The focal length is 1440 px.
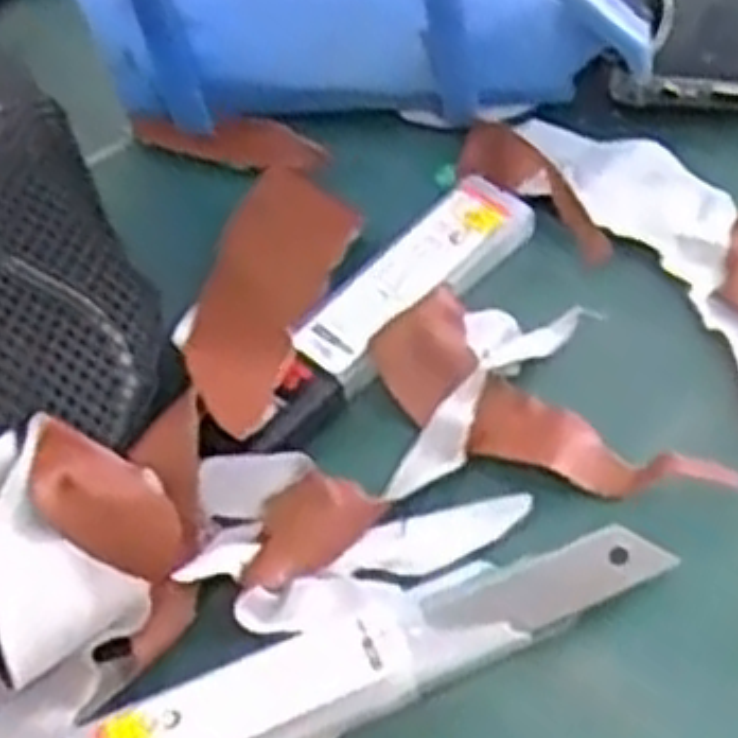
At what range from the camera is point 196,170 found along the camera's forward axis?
1.602 feet

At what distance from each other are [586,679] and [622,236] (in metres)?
0.142

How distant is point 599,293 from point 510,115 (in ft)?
0.260

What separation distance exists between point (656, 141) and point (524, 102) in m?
0.048

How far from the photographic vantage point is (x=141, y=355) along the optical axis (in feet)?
1.307

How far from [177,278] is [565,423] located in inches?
4.92

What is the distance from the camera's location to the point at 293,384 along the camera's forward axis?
0.390m

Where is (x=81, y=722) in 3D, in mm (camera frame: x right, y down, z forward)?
(-67, 83, 346)

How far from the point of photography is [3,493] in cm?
35.9

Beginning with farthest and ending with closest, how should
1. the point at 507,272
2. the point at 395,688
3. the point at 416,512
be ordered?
the point at 507,272 → the point at 416,512 → the point at 395,688

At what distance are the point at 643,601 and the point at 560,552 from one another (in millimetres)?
24

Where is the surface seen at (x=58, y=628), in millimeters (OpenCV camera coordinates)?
(-72, 61, 346)

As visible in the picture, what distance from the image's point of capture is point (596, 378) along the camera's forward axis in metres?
0.392

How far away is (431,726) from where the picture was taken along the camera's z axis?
34.0 cm

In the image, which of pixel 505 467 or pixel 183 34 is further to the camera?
pixel 183 34

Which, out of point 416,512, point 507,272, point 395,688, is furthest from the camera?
point 507,272

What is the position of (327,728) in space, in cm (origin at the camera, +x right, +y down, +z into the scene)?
(-0.9, 8.4, 33.9)

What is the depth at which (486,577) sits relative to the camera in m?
0.355

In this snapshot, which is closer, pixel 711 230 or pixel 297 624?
pixel 297 624

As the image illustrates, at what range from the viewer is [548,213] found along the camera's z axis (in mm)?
428

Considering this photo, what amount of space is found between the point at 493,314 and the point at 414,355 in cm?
2.7

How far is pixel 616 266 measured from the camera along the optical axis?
41.6 centimetres
